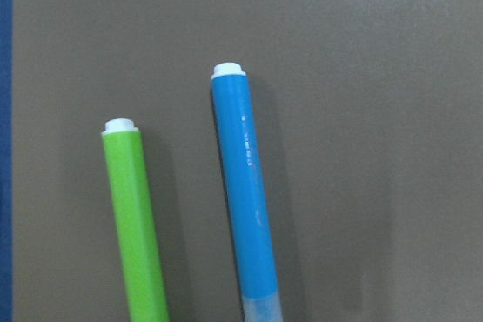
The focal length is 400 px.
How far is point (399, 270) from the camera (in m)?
0.170
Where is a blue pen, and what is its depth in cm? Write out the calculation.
Location: (231, 87)
Endpoints: (228, 202), (264, 197)
Size in the image = √((264 − 228)² + (202 − 197)²) = 36 px
Actual size ≈ 1.4 cm
Distance from the camera = focal length × actual size / size in the image = 400 × 1.4 / 36 = 15.6 cm
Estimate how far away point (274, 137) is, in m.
0.175
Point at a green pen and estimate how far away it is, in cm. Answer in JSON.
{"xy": [120, 136], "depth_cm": 16.2}
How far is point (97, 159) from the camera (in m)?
0.178
